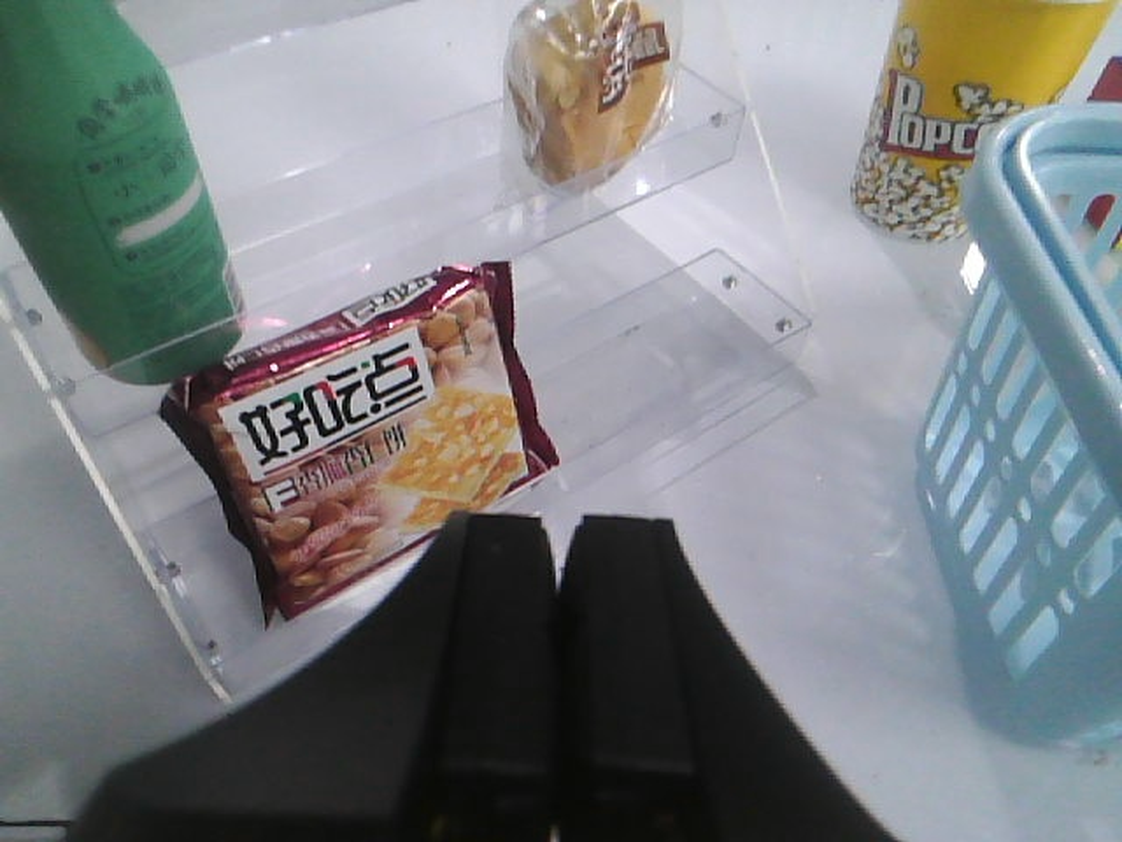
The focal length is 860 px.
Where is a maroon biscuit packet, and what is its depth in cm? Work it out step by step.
Location: (344, 434)
Endpoints: (222, 505), (516, 351)
Span in the image = sqrt((516 - 222)^2 + (505 - 351)^2) = 332 px
Real span ≈ 13.3 cm
Depth = focal length * real span / span in the image = 860 * 13.3 / 332 = 34.5 cm
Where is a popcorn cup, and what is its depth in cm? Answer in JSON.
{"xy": [968, 62], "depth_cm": 47.6}
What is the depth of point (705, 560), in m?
0.414
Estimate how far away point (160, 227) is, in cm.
29.7
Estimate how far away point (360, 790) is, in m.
0.063
